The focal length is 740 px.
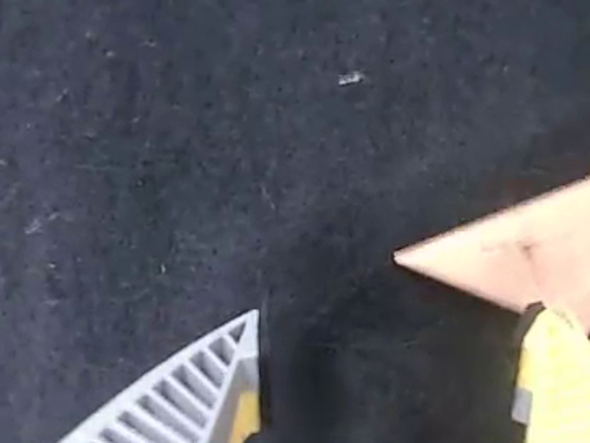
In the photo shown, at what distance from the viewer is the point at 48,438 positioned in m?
0.134

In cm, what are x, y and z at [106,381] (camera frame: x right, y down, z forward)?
(-3.4, 2.9, 13.3)

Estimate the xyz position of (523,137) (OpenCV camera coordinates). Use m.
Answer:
(0.040, -0.015, 0.128)

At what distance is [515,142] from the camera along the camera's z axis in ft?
0.422

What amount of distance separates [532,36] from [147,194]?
73 millimetres

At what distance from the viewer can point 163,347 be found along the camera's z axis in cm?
13.3

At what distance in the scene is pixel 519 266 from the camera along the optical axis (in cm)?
12.5

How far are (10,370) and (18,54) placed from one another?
2.22 inches

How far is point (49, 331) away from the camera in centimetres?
13.4

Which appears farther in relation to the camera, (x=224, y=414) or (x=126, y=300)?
(x=126, y=300)

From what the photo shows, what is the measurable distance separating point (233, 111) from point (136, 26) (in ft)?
0.074

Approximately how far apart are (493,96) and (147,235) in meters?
0.065

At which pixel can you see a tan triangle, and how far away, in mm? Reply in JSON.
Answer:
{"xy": [545, 240], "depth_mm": 125}

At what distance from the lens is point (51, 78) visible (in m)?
0.132

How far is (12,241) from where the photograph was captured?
13.4 cm

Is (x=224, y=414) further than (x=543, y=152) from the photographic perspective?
No

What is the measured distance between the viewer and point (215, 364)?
110 millimetres
